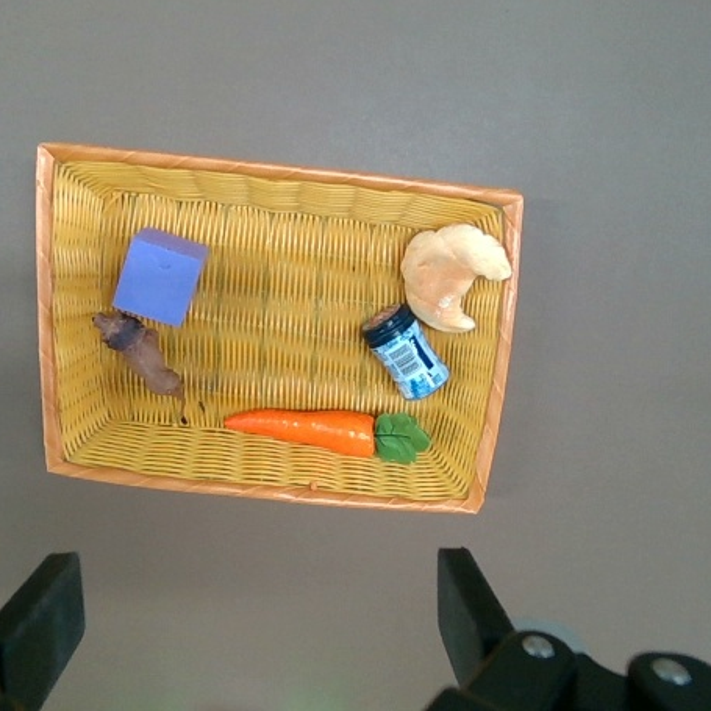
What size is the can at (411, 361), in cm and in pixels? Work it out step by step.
Real size ≈ 8.3 cm
Endpoints: (380, 314), (432, 392)
Apparent size = √((432 - 380)² + (392 - 314)²) = 94 px
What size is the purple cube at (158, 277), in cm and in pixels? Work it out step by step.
Real size ≈ 7.1 cm
Endpoints: (145, 317), (173, 237)
Apparent size = √((173 - 145)² + (317 - 237)²) = 85 px
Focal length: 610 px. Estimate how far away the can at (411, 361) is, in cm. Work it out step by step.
Depth = focal length · real size / apparent size = 610 · 8.3 / 94 = 53.9 cm
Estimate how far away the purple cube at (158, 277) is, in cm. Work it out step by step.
Depth = focal length · real size / apparent size = 610 · 7.1 / 85 = 51.0 cm
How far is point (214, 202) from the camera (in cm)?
53.4
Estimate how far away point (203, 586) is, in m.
0.625
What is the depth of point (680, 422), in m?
0.588
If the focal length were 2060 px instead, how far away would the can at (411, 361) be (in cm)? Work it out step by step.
Depth = focal length · real size / apparent size = 2060 · 8.3 / 94 = 181.9 cm
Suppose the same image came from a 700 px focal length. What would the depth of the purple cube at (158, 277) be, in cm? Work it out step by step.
Depth = focal length · real size / apparent size = 700 · 7.1 / 85 = 58.5 cm
